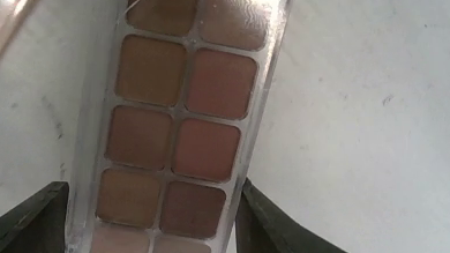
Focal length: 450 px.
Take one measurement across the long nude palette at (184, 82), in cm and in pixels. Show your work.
Physical size ≈ 5.2 cm
Opposite edges: (90, 66), (264, 97)
Size in the image = √((264 - 90)² + (97 - 66)²) = 177 px
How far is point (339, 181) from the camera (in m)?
0.17
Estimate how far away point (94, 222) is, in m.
0.14
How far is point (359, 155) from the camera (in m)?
0.16
